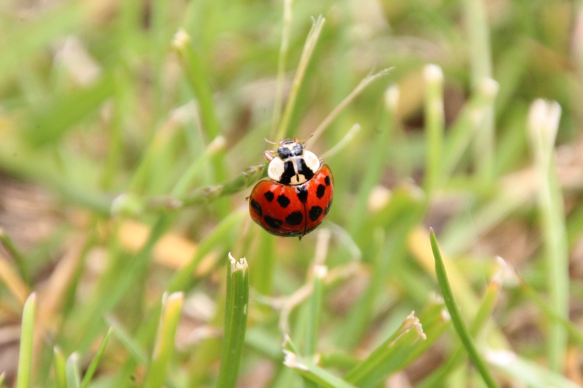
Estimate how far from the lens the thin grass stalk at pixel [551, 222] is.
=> 2.6 inches
